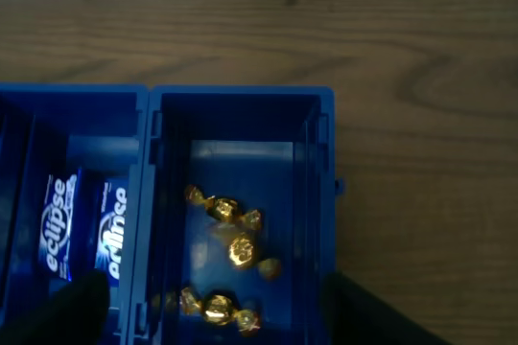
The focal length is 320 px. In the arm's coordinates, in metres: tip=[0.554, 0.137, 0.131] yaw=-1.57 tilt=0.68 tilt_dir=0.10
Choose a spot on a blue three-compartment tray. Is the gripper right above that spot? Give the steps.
Blue three-compartment tray: pixel (237, 140)
Spot straight below the gripper: (231, 251)
Offset right in the image ≈ 0.002 m
Offset up in the image ≈ 0.082 m
Image right, in the arm's axes = (cos(yaw), sin(yaw)) = (cos(-1.57), sin(-1.57)) = (0.001, -1.000)
Image up, in the arm's axes = (-sin(yaw), cos(yaw)) = (1.000, 0.001)
Move = offset right × image right + offset up × image up = 0.002 × (0.001, -1.000) + 0.082 × (1.000, 0.001) = (0.082, -0.002) m
Goal = tip + move = (0.554, 0.137) + (0.082, -0.002) = (0.636, 0.135) m
Length of the move = √(0.082² + (-0.002)²) = 0.082 m
Lined up (within 0.02 m)? 0.082 ≥ 0.02, so no
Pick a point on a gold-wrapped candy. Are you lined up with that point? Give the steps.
Gold-wrapped candy: pixel (223, 207)
Spot straight below the gripper: (231, 251)
Offset right in the image ≈ -0.007 m
Offset up in the image ≈ 0.030 m
Image right, in the arm's axes = (cos(yaw), sin(yaw)) = (cos(-1.57), sin(-1.57)) = (0.001, -1.000)
Image up, in the arm's axes = (-sin(yaw), cos(yaw)) = (1.000, 0.001)
Move = offset right × image right + offset up × image up = -0.007 × (0.001, -1.000) + 0.030 × (1.000, 0.001) = (0.030, 0.007) m
Goal = tip + move = (0.554, 0.137) + (0.030, 0.007) = (0.584, 0.144) m
Length of the move = √(0.030² + 0.007²) = 0.031 m
Lined up (within 0.02 m)? 0.031 ≥ 0.02, so no
